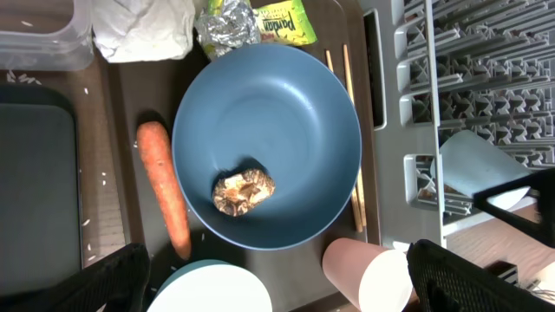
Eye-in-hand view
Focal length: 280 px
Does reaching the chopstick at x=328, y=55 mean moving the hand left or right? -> right
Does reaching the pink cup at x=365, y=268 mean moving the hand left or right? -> right
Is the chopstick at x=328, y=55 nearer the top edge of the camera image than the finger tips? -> yes
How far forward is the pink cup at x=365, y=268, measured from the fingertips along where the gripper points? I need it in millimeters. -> 132 millimeters
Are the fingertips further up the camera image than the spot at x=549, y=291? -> yes
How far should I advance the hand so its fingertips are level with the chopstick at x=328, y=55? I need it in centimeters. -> 30.0 centimeters
